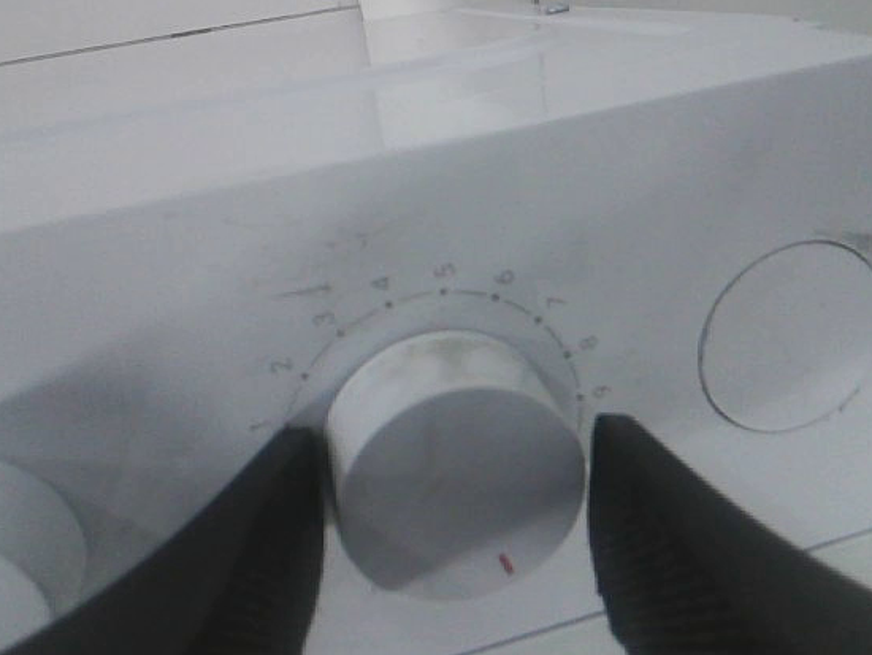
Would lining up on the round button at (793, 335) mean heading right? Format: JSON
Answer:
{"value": true}
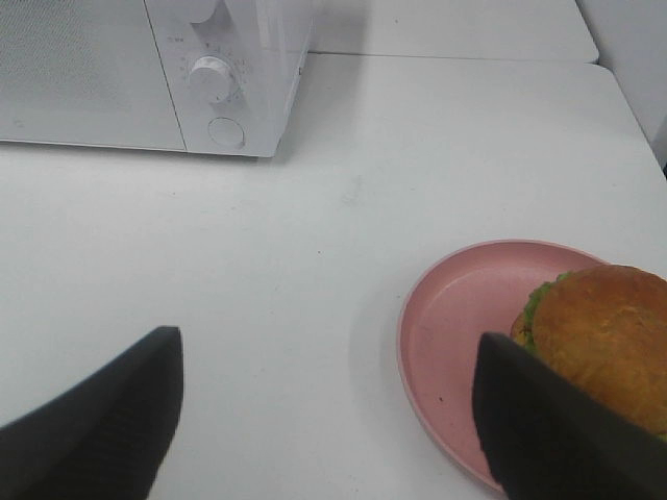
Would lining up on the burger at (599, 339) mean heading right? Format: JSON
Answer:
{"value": true}
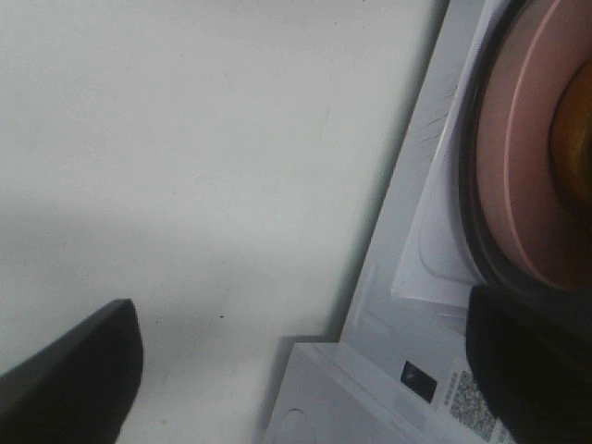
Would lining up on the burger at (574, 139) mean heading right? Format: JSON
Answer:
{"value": true}
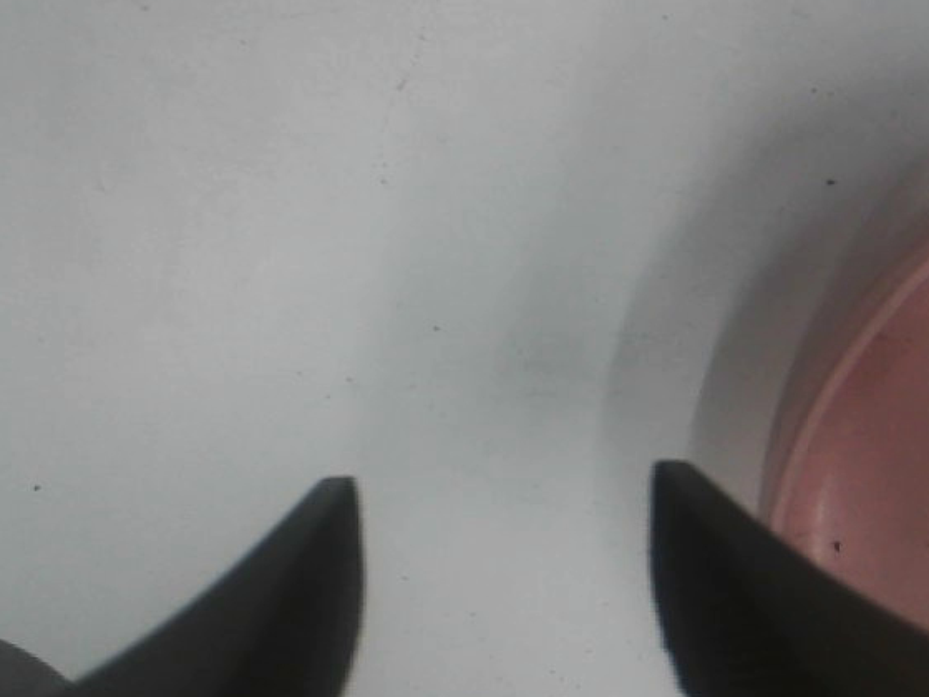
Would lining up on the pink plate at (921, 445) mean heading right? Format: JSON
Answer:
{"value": true}
